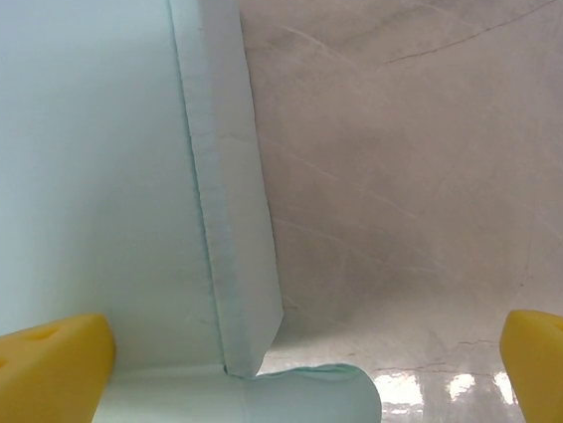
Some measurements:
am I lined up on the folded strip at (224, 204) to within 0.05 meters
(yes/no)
yes
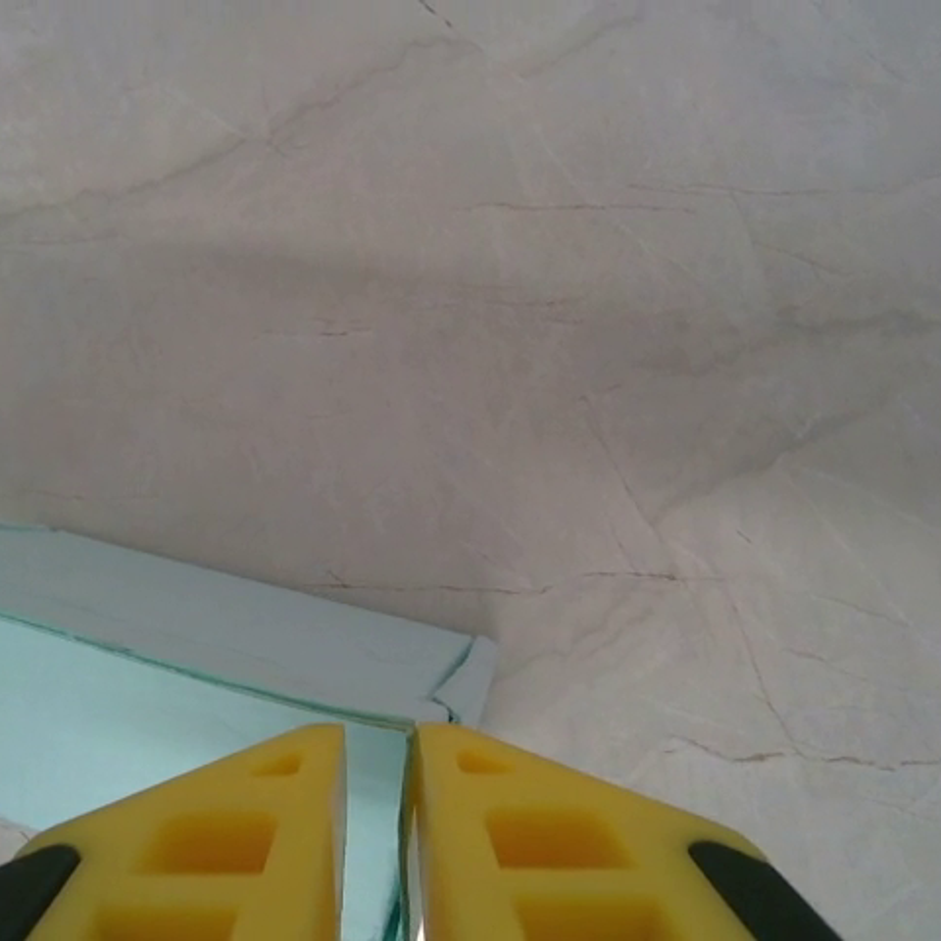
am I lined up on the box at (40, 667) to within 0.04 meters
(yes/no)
no
